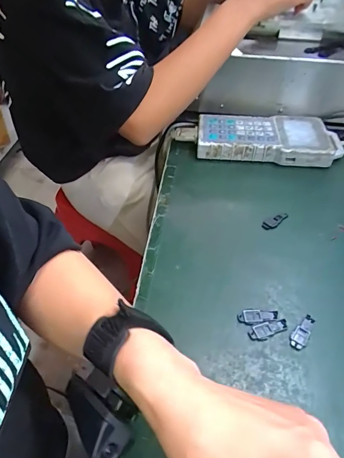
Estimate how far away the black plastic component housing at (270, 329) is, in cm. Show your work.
Opposite edges: (248, 336), (286, 323)
Actual size ≈ 3.9 cm
Size in pixels = sqrt((286 - 248)^2 + (336 - 323)^2) = 40 px
Focal length ≈ 350 px
Distance = focal length * actual size / size in pixels = 350 * 3.9 / 40 = 34.1 cm
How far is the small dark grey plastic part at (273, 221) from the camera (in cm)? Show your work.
Opposite edges: (261, 227), (288, 215)
Actual size ≈ 3.8 cm
Size in pixels = sqrt((288 - 261)^2 + (227 - 215)^2) = 30 px
Distance = focal length * actual size / size in pixels = 350 * 3.8 / 30 = 44.3 cm
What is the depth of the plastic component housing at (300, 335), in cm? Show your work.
Opposite edges: (310, 316), (294, 349)
Actual size ≈ 3.6 cm
Size in pixels = sqrt((310 - 294)^2 + (349 - 316)^2) = 37 px
Distance = focal length * actual size / size in pixels = 350 * 3.6 / 37 = 34.1 cm
